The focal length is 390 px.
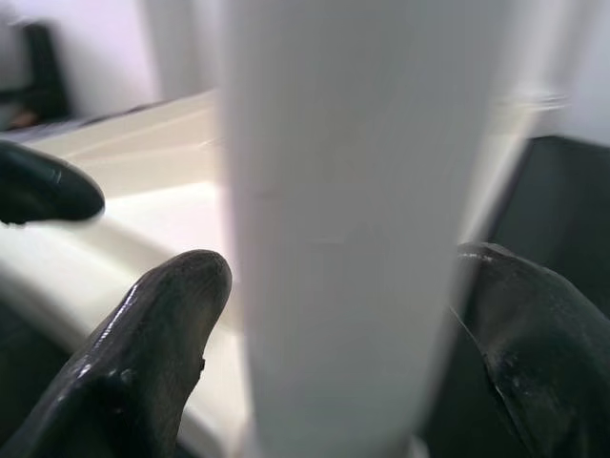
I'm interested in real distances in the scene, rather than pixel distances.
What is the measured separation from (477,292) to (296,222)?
0.043 metres

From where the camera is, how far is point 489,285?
3.16 inches

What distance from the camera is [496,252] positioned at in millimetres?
83

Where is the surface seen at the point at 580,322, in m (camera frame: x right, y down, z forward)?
(0.045, 0.016, 0.063)

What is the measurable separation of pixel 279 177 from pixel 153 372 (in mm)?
38

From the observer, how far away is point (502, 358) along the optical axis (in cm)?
7.2

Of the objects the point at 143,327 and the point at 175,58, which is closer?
the point at 143,327

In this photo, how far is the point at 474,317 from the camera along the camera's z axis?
0.083 m

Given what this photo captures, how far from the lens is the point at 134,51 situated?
2.753ft

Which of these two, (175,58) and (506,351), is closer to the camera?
(506,351)

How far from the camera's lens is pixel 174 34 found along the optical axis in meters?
0.851

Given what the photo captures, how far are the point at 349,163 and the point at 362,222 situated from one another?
1.1 centimetres

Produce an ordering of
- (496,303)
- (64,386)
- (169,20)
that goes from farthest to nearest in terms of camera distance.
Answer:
(169,20)
(496,303)
(64,386)

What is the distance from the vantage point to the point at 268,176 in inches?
2.71

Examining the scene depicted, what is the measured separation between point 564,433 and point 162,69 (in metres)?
0.981

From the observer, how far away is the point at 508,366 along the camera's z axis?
0.070 meters

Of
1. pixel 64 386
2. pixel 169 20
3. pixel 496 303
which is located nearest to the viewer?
pixel 64 386

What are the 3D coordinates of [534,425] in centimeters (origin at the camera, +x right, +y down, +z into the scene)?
(3.9, 3.3, 6.4)

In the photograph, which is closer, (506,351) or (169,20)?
(506,351)

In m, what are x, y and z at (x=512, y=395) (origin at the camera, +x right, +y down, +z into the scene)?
(0.037, 0.030, 0.068)

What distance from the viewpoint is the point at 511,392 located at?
0.068m

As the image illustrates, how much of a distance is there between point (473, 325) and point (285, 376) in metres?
0.042
